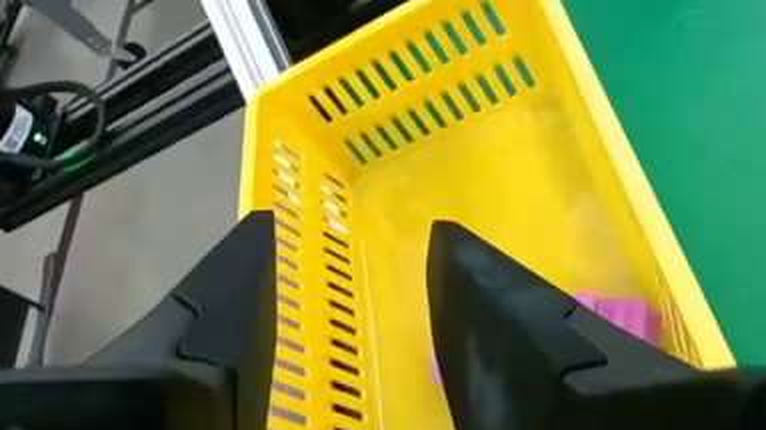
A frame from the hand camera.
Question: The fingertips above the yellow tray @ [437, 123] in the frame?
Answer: no

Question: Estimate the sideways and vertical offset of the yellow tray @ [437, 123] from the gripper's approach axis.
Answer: 4.2 centimeters to the right, 2.4 centimeters down

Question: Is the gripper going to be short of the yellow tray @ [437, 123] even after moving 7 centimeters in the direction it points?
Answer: yes

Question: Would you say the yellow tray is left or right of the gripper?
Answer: right

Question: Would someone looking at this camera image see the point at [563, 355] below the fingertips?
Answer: yes

